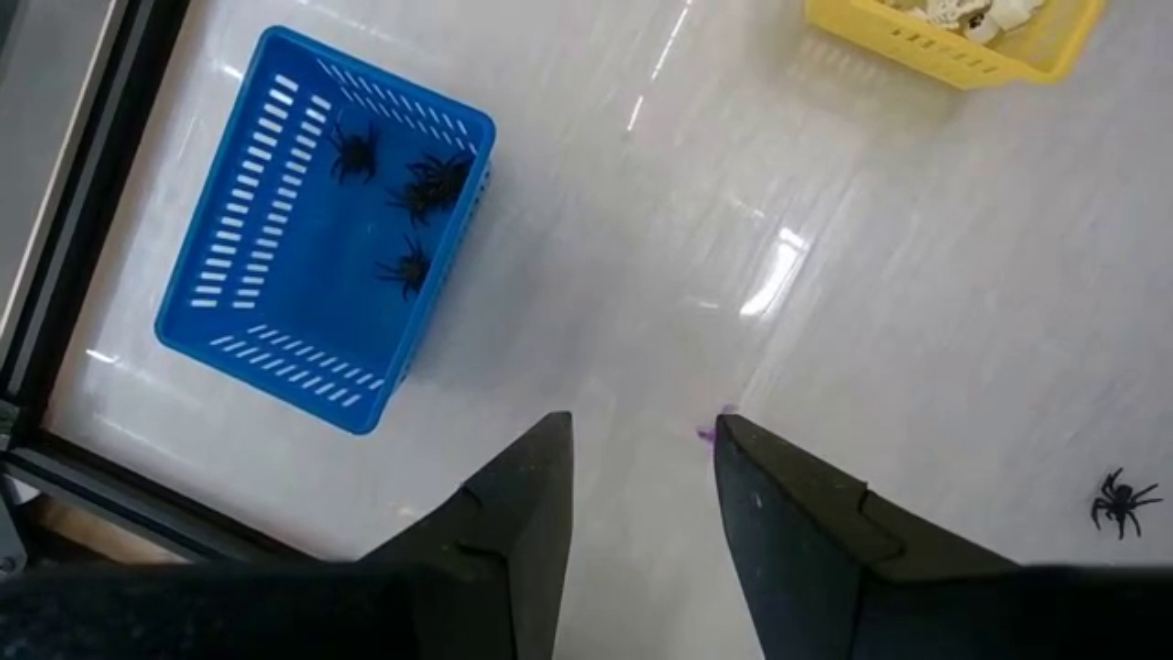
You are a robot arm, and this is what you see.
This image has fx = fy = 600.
**To retreat from the blue basket at (283, 312), should a gripper at the image's centre head right or left in the picture?**
right

**Splitting the image down the middle and listing items per half, on which half's list, left or right, does the black spider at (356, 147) appear?**
left

